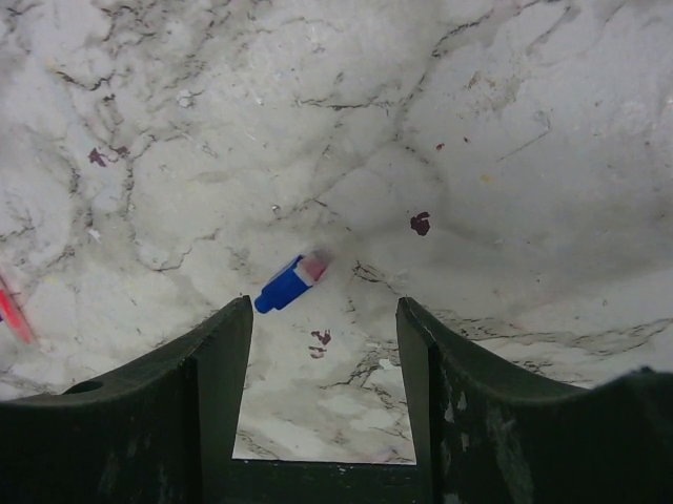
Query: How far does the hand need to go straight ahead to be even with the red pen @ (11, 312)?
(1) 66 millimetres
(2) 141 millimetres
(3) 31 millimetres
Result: 1
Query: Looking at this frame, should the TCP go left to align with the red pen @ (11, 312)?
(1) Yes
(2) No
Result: 1
